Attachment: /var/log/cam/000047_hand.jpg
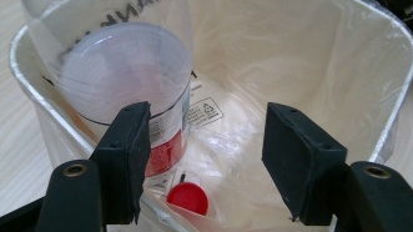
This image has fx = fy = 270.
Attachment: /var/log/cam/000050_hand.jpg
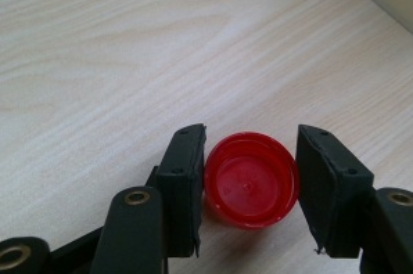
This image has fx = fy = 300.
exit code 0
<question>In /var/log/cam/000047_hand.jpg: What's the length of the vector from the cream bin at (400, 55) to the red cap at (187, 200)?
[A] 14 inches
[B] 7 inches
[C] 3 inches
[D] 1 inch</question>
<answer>B</answer>
